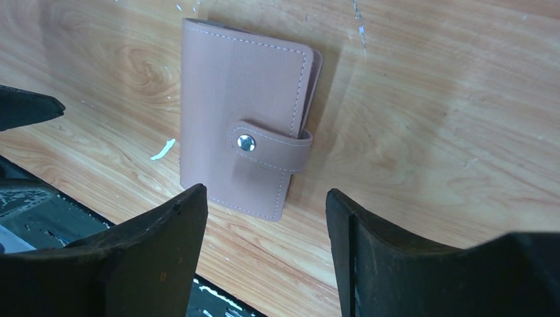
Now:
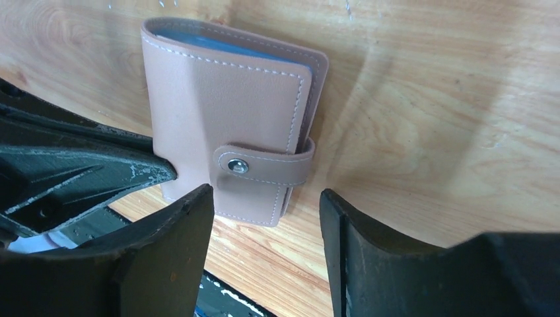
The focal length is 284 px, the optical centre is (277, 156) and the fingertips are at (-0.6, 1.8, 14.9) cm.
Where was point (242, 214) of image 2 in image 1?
[244, 205]
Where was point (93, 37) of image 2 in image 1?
[89, 26]
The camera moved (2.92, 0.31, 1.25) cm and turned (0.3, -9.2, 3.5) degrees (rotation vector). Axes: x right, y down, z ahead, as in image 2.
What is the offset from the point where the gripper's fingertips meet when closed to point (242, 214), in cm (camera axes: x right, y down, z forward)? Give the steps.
In image 1: (244, 205)
Lens distortion: small
Without the rotation = (244, 205) rotated by (-0.3, 9.2, -3.5) degrees = (293, 207)
Disparity in x = 293 − 242 = 51 px
Pixels from centre = 293 − 277 = 16 px
Depth = (focal length × move right − pixels from centre × move ahead) / disparity = (284 × 2.92 − 16 × 1.25) / 51 = (829.28 − 20) / 51 = 809.28 / 51 = 15.9 cm
Right of the camera = (x − centre x) × depth / focal length = (242 − 277) × 15.9 / 284 = -2.0 cm
Down from the camera = (y − centre y) × depth / focal length = (214 − 156) × 15.9 / 284 = 3.2 cm
Offset = (right, down, depth) − fingertips = (-2.0, 3.2, 15.9) − (-0.6, 1.8, 14.9) = (-1.4, 1.4, 1.0) cm
Would the fingertips close on that exact spot? maybe
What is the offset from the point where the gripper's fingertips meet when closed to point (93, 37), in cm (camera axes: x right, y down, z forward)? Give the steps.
In image 1: (89, 26)
Lens distortion: small
Without the rotation = (89, 26) rotated by (-0.3, 9.2, -3.5) degrees = (142, 48)
Disparity in x = 142 − 93 = 49 px
Pixels from centre = 142 − 277 = -135 px
Depth = (focal length × move right − pixels from centre × move ahead) / disparity = (284 × 2.92 − (-135) × 1.25) / 49 = (829.28 − (-168.75)) / 49 = 998.03 / 49 = 20.4 cm
Right of the camera ≈ -13.4 cm
Down from the camera ≈ -8.7 cm
Offset = (right, down, depth) − fingertips = (-13.4, -8.7, 20.4) − (-0.6, 1.8, 14.9) = (-12.8, -10.5, 5.5) cm
Would the fingertips close on that exact spot? no
